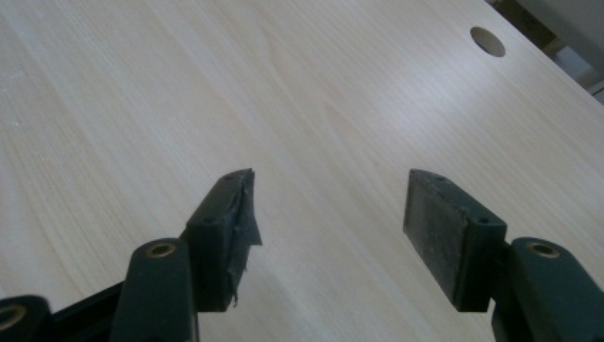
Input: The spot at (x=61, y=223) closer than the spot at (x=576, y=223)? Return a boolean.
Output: true
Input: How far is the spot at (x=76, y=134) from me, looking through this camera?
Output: 167 millimetres
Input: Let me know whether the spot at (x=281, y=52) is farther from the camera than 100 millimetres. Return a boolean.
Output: true
